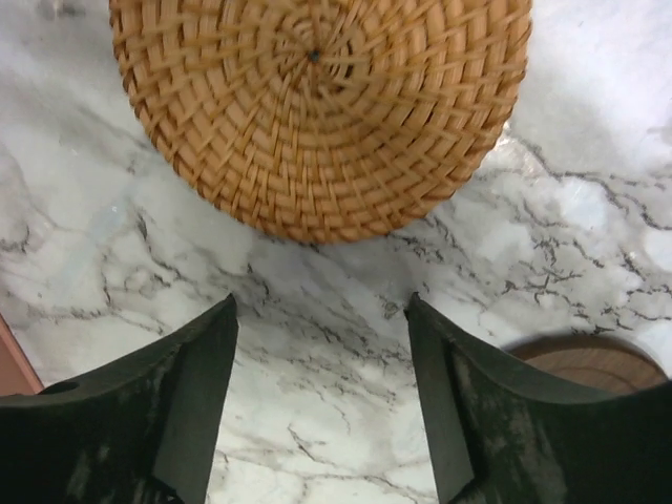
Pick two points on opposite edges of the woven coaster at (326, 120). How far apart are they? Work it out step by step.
True size ≈ 10.2 cm
Edges: (141, 121), (504, 121)
Size in pixels = 504 - 141 = 363 px
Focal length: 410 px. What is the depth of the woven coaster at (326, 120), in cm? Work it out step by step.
Depth = focal length · true size / size in pixels = 410 · 10.2 / 363 = 11.5 cm
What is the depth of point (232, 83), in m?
0.11
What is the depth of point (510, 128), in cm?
11.9
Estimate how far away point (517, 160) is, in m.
0.12
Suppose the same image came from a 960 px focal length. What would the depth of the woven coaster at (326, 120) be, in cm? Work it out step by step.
Depth = focal length · true size / size in pixels = 960 · 10.2 / 363 = 27.0 cm
